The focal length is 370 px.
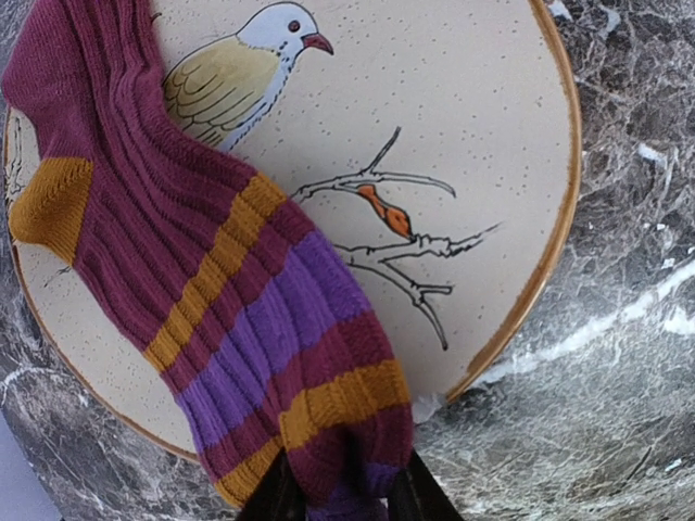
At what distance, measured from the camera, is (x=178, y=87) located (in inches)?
3.84

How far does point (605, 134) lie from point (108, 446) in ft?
0.88

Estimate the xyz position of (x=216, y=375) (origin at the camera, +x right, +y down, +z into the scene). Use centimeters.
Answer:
(-3.5, 3.2, 9.9)

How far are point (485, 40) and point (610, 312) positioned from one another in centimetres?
8.4

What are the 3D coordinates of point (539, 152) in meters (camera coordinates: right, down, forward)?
(0.047, -0.026, 0.077)

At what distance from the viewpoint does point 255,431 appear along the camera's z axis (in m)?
0.09

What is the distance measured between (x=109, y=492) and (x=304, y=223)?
0.24 m

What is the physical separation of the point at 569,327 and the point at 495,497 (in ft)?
0.24

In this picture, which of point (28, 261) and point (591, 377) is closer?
point (591, 377)

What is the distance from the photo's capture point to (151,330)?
107 mm

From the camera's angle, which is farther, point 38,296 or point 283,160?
point 38,296

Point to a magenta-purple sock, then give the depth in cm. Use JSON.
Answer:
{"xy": [217, 271], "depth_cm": 9.8}

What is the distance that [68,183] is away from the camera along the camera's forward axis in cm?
10.4

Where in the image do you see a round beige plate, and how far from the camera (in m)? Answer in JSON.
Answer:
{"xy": [489, 130], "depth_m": 0.080}

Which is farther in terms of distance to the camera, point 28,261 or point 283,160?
point 28,261

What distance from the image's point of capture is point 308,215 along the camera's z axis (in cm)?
9.5

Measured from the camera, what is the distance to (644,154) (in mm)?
79

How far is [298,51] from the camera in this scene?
0.09 meters

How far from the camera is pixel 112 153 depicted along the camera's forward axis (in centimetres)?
10.0
